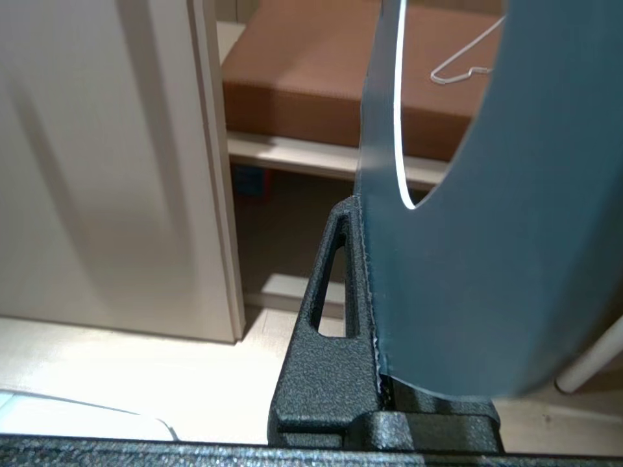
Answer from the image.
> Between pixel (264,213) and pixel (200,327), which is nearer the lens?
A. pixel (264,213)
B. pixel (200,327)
B
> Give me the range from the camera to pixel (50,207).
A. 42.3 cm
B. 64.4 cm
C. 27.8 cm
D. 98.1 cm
B
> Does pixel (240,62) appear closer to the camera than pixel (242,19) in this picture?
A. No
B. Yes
B
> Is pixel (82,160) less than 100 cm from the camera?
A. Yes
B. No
A
